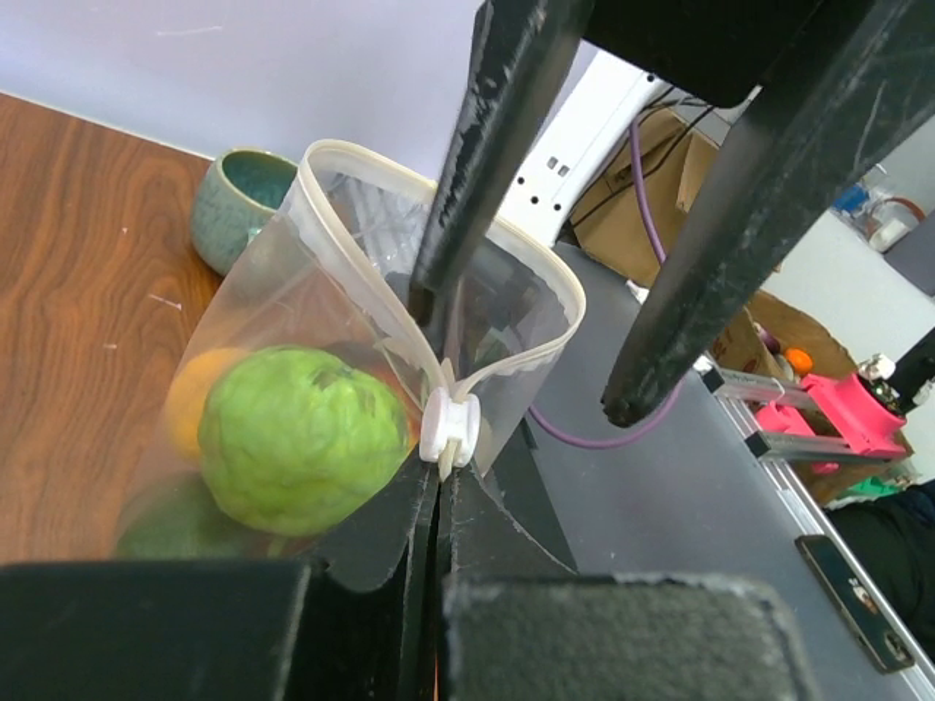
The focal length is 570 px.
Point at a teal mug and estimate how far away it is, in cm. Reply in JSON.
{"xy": [219, 234], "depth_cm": 43.9}
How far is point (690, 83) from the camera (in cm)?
12.2
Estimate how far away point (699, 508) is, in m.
0.61
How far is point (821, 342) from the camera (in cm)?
153.7
